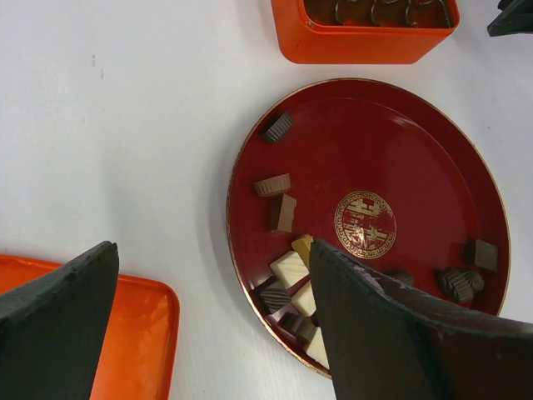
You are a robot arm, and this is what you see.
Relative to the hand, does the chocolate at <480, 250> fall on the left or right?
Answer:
Right for the chocolate at <480, 250>.
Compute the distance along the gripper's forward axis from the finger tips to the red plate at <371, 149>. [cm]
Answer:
20.7 cm more.
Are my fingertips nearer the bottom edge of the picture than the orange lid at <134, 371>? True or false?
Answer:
False.
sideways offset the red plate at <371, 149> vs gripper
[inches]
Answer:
Just about 6.7 in to the right.
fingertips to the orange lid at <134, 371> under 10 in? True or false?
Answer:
True
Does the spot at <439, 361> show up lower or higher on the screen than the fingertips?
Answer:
In the shot, the spot at <439, 361> appears lower than the fingertips.
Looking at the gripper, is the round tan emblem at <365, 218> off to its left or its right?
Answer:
The answer is right.
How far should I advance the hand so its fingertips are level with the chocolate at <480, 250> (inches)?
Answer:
4.4 in or so.
